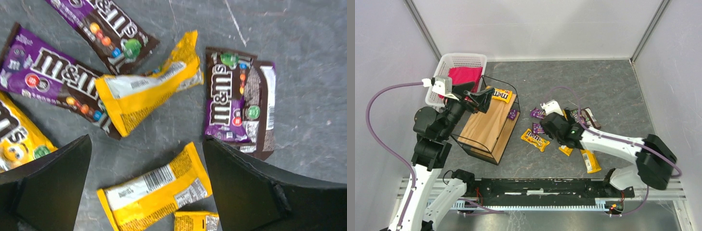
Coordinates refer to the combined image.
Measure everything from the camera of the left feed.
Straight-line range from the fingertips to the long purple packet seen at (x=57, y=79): 10.5 centimetres.
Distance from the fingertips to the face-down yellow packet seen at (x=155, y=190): 9.4 centimetres.
